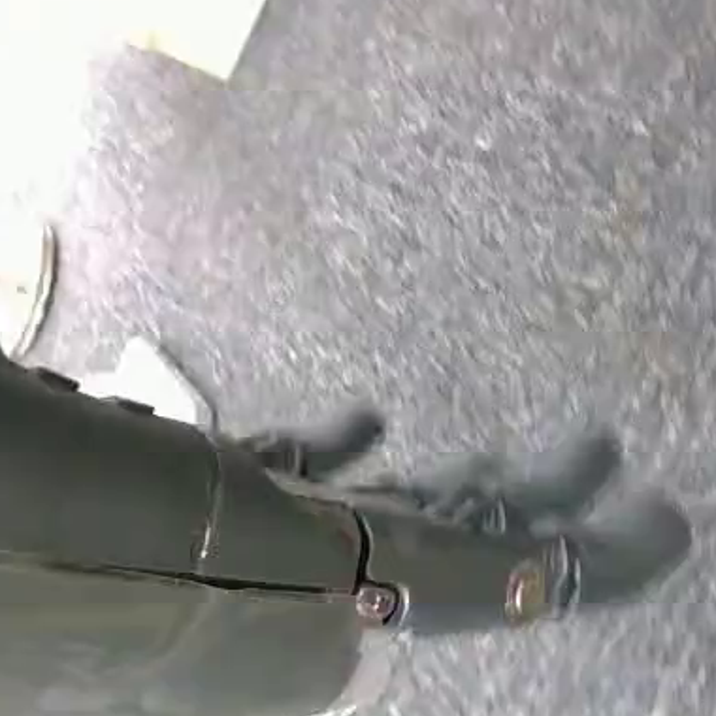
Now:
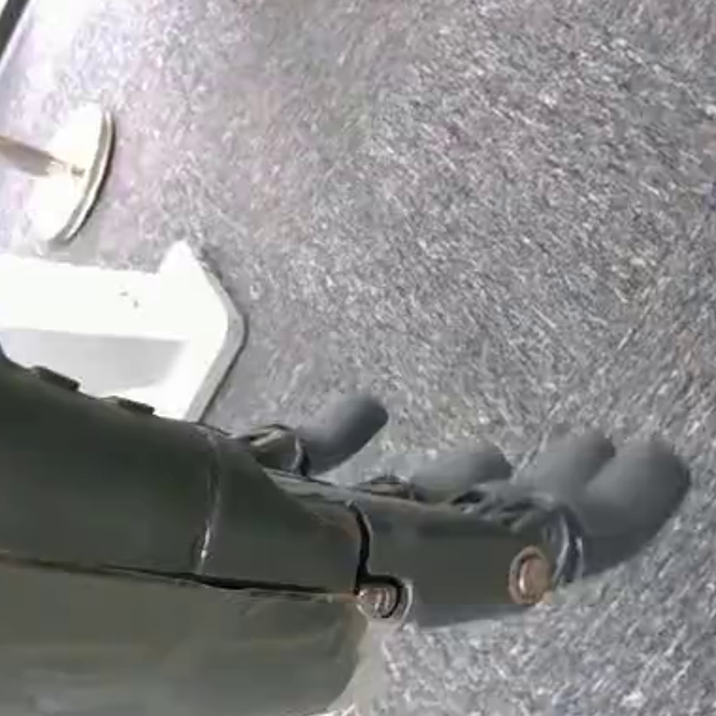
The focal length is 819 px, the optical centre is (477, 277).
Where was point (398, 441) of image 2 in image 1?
hidden
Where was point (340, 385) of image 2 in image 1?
hidden
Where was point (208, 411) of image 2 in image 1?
hidden
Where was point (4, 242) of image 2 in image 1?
out of view
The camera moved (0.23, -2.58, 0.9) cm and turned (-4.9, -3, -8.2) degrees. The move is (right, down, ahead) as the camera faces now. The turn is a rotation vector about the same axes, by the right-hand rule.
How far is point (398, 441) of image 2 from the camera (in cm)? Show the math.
Same point in image 1: hidden, so can't triangulate
Depth by eye ≈ 83.8 cm
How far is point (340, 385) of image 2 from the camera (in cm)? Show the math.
Same point in image 1: hidden, so can't triangulate
Depth by eye ≈ 91.7 cm
